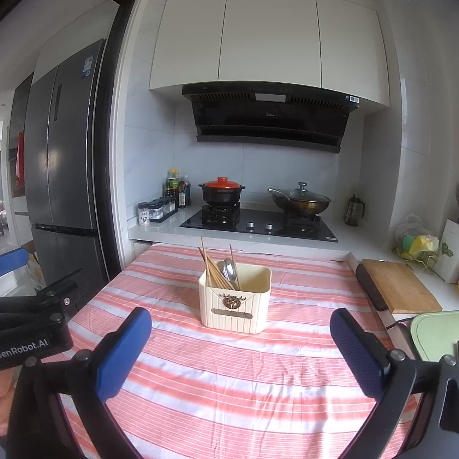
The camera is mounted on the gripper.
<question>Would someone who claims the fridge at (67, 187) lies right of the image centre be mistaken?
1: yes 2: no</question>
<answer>1</answer>
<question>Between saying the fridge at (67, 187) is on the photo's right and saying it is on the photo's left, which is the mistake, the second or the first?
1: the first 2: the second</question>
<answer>1</answer>
